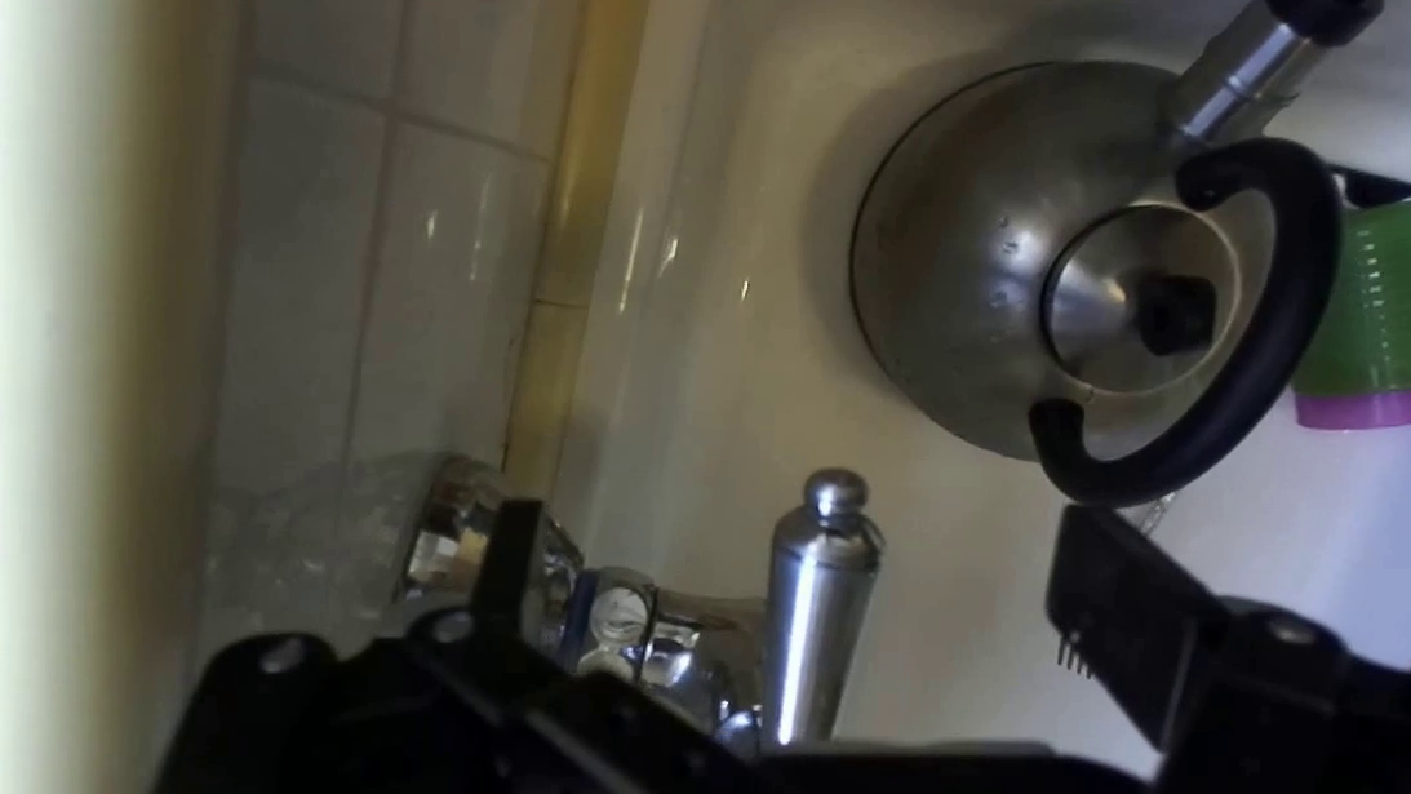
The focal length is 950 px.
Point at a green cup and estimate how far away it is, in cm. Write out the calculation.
Pixel: (1378, 307)
Edges: (1363, 209), (1363, 427)
Apparent size = 427 - 209 = 218 px
Real size ~ 10.3 cm
Distance from the camera = focal length * real size / apparent size = 950 * 10.3 / 218 = 44.9 cm
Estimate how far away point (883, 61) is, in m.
0.477
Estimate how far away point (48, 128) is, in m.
0.082
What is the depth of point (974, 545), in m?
0.545
